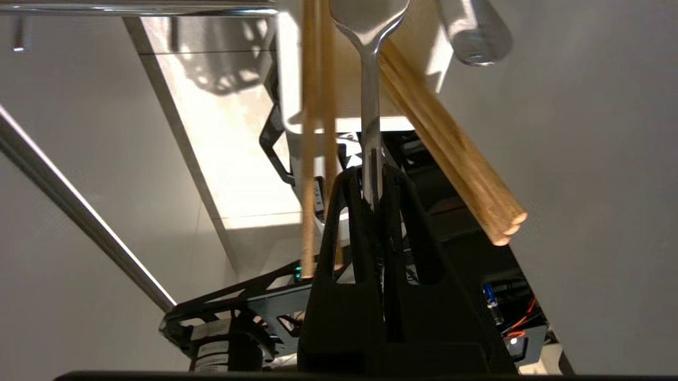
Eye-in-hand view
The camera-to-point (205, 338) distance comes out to 40 cm.
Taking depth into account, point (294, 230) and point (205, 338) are 102 cm apart.
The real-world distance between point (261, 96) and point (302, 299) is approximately 63 cm.
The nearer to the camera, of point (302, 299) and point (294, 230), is point (302, 299).
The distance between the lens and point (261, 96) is 88 cm.
